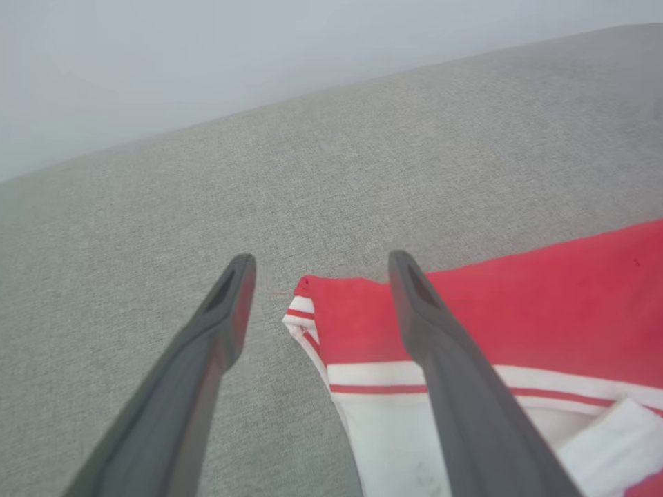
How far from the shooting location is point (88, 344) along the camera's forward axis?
214mm

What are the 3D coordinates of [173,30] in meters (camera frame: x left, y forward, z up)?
(0.215, 0.448, 0.298)

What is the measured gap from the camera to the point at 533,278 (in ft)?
0.675

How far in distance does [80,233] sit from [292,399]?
22.8 centimetres

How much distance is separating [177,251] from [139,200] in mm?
83

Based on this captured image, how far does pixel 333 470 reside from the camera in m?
0.166

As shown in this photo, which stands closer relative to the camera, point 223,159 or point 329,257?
point 329,257

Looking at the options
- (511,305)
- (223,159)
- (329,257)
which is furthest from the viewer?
(223,159)

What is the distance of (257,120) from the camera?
37.1 cm

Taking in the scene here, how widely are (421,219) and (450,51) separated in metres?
0.492

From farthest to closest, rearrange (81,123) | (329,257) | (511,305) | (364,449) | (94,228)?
(81,123) → (94,228) → (329,257) → (511,305) → (364,449)

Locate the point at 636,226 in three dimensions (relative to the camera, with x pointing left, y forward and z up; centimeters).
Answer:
(-21.1, 22.2, 1.5)

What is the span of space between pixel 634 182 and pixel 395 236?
0.640 feet

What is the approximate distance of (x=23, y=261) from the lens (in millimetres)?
268

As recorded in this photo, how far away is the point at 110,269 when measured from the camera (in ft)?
0.818

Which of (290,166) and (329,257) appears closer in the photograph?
(329,257)

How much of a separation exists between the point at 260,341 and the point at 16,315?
181 mm

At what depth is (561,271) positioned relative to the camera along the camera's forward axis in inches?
8.09

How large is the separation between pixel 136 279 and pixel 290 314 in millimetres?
118

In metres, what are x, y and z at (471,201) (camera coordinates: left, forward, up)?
(-0.106, 0.252, 0.036)

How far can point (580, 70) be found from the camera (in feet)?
1.190

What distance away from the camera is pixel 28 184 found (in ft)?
1.145

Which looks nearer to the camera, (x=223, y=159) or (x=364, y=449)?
(x=364, y=449)
